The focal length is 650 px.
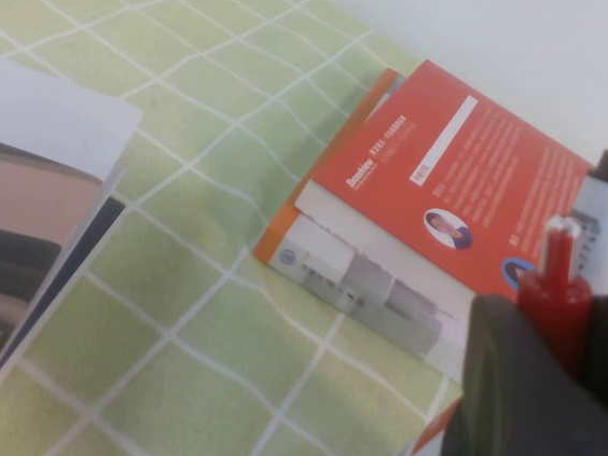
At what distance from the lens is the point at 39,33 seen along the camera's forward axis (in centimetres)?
31.1

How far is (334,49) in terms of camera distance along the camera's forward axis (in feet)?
1.405

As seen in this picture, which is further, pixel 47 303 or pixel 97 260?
pixel 97 260

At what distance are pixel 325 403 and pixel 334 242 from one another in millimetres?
67

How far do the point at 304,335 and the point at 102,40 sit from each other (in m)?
0.187

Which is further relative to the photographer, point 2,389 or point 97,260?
point 97,260

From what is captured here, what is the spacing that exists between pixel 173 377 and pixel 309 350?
0.056 m

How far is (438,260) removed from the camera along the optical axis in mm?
264

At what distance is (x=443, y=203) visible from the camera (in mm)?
292

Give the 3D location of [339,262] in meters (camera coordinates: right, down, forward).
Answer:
(0.014, 0.014, 0.265)

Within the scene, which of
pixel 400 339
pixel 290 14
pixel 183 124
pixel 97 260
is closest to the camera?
pixel 97 260

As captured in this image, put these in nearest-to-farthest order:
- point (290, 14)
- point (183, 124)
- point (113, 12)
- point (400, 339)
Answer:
1. point (400, 339)
2. point (183, 124)
3. point (113, 12)
4. point (290, 14)

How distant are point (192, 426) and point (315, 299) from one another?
8.0 centimetres

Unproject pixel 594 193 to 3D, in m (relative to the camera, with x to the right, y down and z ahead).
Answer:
(0.058, -0.007, 0.132)

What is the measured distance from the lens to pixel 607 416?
7.8 cm

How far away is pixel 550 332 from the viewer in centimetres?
10.1

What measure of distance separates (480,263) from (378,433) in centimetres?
8.4

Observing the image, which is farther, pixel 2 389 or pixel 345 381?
pixel 345 381

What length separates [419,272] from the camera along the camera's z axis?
0.264 metres

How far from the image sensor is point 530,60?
1.446 ft

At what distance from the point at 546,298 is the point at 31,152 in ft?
0.568

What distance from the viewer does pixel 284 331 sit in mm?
250

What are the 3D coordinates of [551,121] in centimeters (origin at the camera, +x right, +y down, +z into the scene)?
(17.1, -7.4, 45.6)
